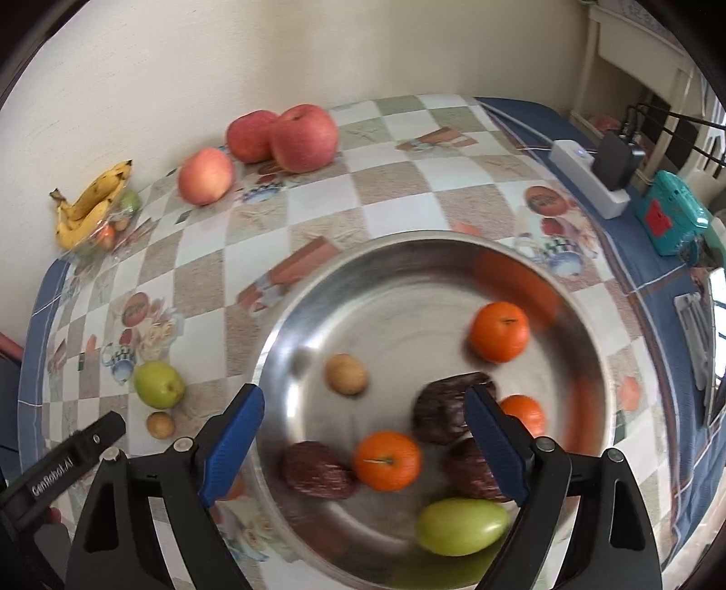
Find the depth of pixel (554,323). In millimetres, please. 160 mm
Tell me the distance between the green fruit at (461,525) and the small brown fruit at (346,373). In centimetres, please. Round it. 11 cm
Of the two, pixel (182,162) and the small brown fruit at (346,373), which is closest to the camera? The small brown fruit at (346,373)
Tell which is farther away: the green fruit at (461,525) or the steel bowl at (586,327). The steel bowl
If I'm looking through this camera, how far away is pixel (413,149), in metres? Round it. 0.28 m
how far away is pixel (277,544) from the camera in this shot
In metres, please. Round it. 0.14 m
